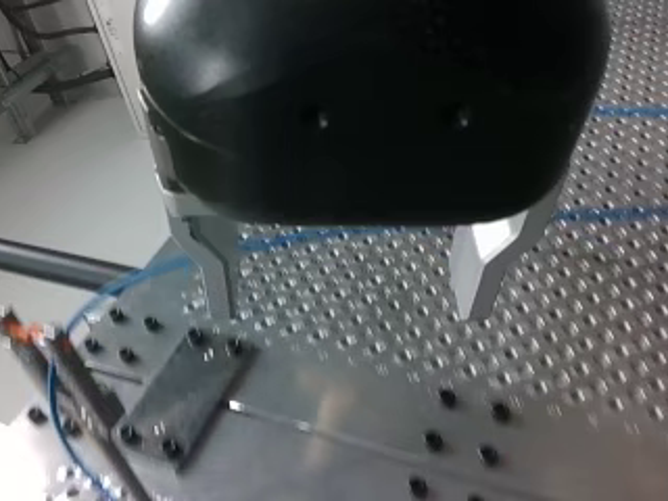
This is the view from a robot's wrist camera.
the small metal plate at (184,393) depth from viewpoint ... 394mm
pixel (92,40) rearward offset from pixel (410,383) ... 1744mm
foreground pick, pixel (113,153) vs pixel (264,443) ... pixel (264,443)
